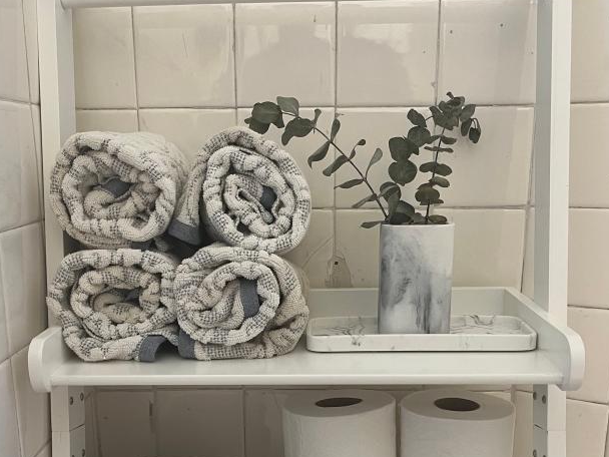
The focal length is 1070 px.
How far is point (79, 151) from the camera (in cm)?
94.3
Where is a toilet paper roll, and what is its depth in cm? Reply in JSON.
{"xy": [456, 451], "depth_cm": 101.3}
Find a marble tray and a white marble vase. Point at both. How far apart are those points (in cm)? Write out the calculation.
Marble tray: pixel (453, 341), depth ≈ 97.9 cm
White marble vase: pixel (416, 279), depth ≈ 97.4 cm
Difference across the image ≈ 6.6 cm
Depth difference = 97.9 − 97.4 = 0.5 cm
Straight-line distance = √(difference across the image² + depth difference²) = √(6.6² + 0.5²) = 6.6 cm
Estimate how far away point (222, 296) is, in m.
0.94
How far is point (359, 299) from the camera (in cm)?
109.7
